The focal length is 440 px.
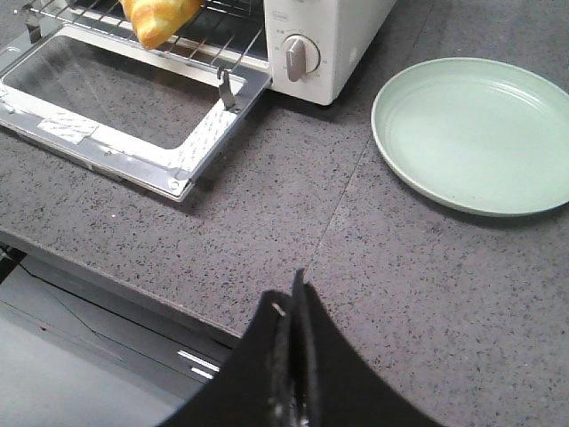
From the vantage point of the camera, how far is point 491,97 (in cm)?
44.9

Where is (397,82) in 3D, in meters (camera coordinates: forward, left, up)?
(0.442, -0.117, 0.121)

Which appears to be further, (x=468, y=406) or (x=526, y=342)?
(x=526, y=342)

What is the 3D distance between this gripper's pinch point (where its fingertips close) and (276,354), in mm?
35

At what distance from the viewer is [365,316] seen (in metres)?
0.328

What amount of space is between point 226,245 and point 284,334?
28.1 cm

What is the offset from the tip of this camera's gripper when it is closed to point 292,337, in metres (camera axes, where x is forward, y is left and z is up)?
(-0.021, 0.001, 0.003)

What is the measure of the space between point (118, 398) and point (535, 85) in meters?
1.015

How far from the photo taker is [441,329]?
0.320m

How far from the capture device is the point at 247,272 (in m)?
0.351

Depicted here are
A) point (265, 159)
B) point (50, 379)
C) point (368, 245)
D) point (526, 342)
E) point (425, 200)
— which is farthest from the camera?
point (50, 379)

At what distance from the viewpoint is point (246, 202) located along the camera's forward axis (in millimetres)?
392

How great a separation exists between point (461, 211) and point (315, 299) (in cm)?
29.1

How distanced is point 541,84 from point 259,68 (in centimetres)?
27.6

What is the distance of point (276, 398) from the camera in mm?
69

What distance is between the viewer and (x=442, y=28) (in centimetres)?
53.5

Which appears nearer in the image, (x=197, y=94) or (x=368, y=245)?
(x=368, y=245)

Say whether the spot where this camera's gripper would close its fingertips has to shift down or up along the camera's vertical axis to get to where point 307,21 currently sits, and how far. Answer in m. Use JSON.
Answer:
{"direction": "up", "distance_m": 0.180}

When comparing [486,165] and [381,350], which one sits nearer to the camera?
[381,350]

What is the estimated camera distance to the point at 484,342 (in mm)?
313

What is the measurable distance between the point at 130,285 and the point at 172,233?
0.054 meters

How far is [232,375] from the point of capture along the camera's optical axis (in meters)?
0.075

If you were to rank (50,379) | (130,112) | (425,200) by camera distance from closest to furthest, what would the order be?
(425,200), (130,112), (50,379)

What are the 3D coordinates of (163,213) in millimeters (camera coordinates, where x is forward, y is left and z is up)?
(387, 105, -9)

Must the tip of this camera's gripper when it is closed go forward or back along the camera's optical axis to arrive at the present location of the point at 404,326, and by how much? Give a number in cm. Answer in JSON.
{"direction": "forward", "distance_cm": 20.5}

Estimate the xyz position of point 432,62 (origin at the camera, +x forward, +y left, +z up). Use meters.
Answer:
(0.456, -0.156, 0.145)

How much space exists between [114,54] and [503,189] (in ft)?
1.458
